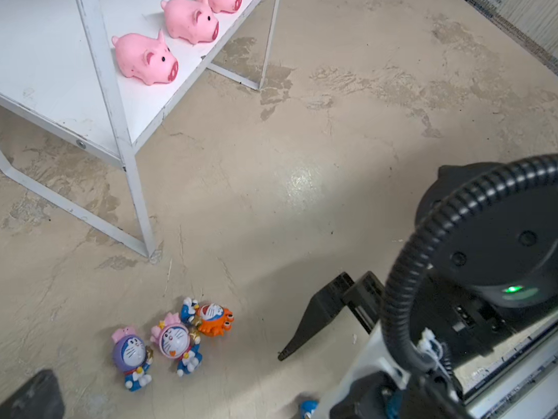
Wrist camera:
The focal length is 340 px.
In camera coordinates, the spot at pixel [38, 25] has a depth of 0.263 m.
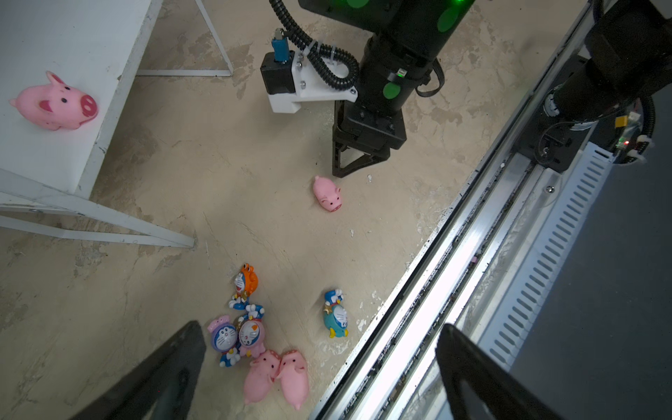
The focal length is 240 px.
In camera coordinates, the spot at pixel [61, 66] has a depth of 0.222 m.
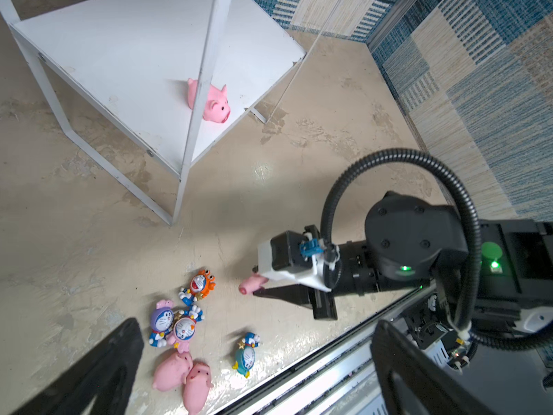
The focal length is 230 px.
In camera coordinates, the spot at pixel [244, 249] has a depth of 0.394 m.
